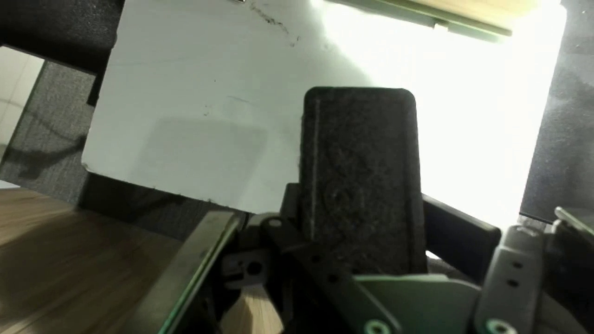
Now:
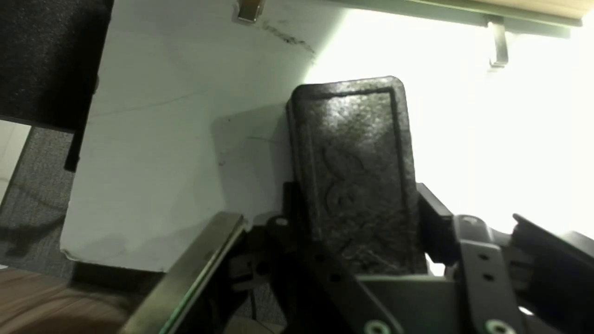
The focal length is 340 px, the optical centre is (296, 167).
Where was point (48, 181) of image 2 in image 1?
[60, 112]
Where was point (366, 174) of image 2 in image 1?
moved
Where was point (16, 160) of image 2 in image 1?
[31, 88]
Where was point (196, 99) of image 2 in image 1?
[192, 61]
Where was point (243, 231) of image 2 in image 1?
on the gripper
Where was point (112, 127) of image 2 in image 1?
[125, 76]
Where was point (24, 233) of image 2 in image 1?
[36, 158]
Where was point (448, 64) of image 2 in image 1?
[396, 55]
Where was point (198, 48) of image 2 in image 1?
[197, 20]
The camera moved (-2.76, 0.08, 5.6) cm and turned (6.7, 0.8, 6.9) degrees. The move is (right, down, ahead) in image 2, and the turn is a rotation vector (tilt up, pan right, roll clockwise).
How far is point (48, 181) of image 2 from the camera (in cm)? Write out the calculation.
Match in image 1: (60, 112)
Lens distortion: small
Corrected for the turn = (60, 112) rotated by (-6.7, -0.8, -6.9) degrees = (52, 181)
Disparity in x = 52 - 48 = 4 px, too small to triangulate
Depth: about 113.9 cm
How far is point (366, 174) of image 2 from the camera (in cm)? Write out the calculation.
Match in image 1: it moved, so can't triangulate
Depth: about 14.7 cm
